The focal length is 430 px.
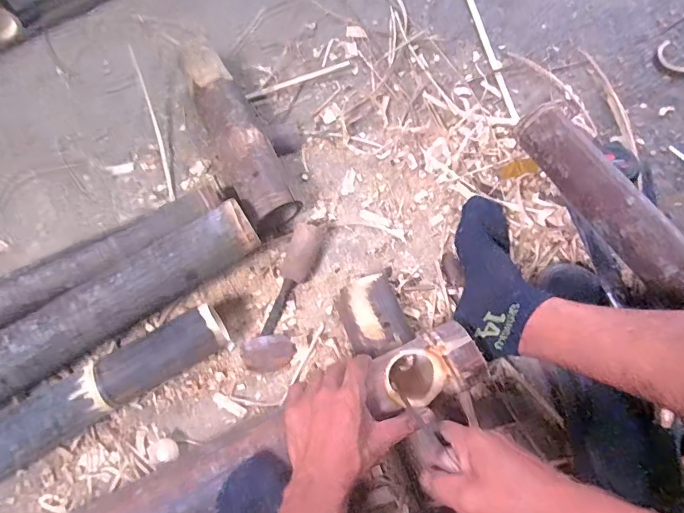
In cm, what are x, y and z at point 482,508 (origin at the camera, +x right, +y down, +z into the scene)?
(11.3, 20.1, 34.4)

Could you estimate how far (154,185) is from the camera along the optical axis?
670mm

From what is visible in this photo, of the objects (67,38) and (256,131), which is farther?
(67,38)

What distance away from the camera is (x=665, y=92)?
72.3 cm

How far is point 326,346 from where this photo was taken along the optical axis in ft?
1.946

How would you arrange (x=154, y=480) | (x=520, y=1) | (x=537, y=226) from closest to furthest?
(x=154, y=480) → (x=537, y=226) → (x=520, y=1)

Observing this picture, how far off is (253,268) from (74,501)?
36.3 cm

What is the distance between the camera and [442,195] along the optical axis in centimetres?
66.8

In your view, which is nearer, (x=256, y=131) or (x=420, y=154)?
(x=256, y=131)

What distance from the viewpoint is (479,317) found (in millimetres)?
518

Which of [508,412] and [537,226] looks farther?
[537,226]

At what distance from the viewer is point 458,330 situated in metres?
0.497

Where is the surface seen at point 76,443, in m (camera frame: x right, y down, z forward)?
(-0.342, 0.242, 0.557)

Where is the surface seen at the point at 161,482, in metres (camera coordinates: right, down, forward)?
(-0.192, 0.240, 0.458)

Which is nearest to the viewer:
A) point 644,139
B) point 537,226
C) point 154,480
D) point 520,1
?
point 154,480

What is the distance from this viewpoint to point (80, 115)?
70.9 centimetres

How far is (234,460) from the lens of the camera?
45.6cm

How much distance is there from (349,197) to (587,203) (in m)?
0.327

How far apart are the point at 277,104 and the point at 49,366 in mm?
497

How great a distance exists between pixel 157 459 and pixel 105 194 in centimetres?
39.5

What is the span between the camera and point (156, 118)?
0.699 meters

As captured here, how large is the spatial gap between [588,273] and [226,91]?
22.55 inches

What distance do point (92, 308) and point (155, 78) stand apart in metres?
0.414
